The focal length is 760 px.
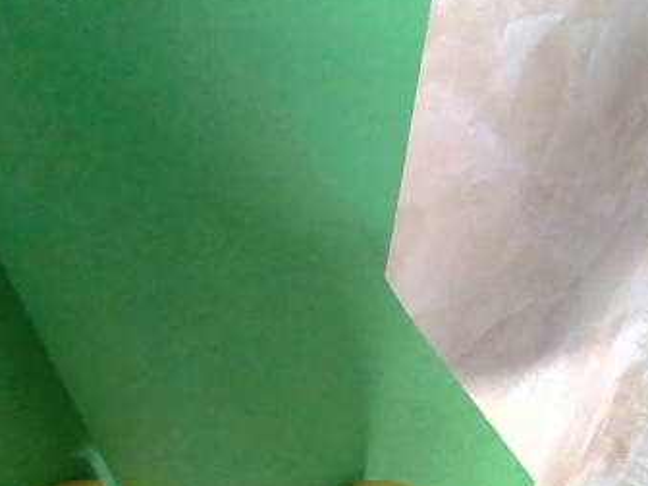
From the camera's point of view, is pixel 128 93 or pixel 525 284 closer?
pixel 128 93

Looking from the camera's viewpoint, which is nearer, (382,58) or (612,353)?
(382,58)

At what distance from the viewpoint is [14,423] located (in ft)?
0.246

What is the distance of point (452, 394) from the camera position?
0.348 ft

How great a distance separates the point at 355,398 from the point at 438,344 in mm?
59

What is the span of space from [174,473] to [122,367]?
16 millimetres

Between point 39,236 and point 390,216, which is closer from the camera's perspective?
point 39,236

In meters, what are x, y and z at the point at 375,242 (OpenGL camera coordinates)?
(0.007, 0.000, -0.117)

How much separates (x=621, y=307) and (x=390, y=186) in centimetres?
14.8

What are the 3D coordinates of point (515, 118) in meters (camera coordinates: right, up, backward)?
(0.034, 0.022, -0.143)

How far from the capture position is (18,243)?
0.066 metres

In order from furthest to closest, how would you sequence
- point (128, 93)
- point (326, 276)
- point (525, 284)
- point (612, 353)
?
point (612, 353)
point (525, 284)
point (326, 276)
point (128, 93)

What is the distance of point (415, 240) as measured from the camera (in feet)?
0.425

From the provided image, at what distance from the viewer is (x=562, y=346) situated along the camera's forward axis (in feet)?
0.680

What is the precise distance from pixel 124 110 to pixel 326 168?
4.0 cm

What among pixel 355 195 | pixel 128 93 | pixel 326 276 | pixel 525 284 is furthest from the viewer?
pixel 525 284

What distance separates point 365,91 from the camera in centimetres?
10.2

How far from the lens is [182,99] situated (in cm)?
7.0

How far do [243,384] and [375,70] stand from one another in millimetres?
45

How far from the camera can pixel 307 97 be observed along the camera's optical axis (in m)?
0.094

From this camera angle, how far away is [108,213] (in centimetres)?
6.8

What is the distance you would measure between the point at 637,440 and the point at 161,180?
0.988ft

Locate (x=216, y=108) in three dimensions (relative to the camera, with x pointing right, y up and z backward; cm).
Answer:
(-1.1, 1.3, -7.4)
